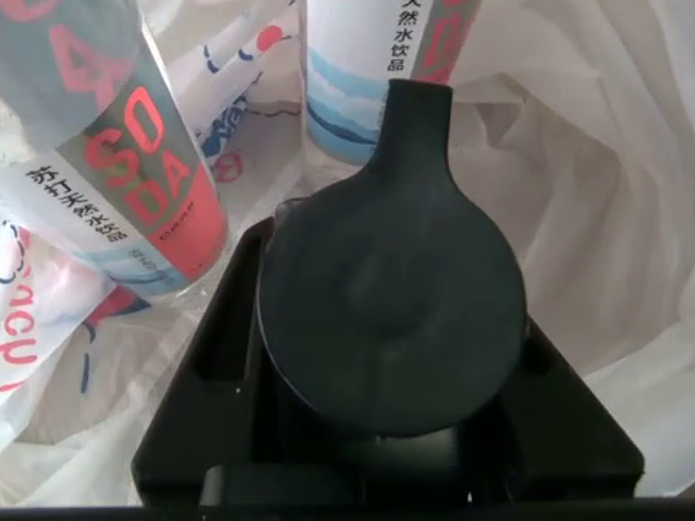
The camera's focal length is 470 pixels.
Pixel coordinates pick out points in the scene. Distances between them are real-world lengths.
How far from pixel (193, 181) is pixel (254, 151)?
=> Roughly 11.0 cm in a straight line.
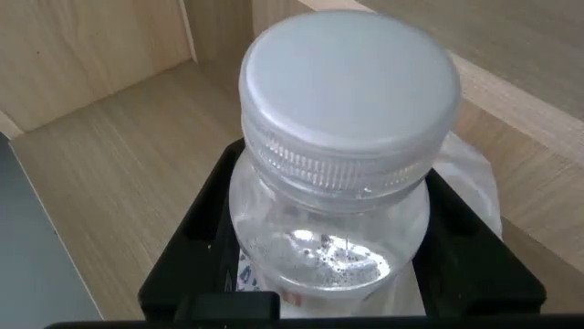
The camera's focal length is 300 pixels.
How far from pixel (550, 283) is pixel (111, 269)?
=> Roughly 51.8 cm in a straight line.
